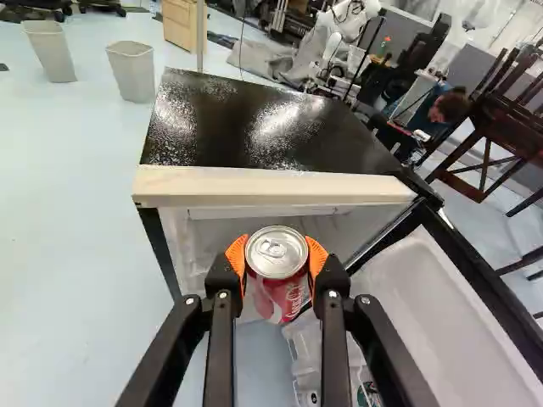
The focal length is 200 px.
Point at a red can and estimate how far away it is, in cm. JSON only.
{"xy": [276, 250], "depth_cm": 16.5}
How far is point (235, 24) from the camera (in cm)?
482.4
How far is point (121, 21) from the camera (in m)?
3.025
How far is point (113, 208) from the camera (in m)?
0.996
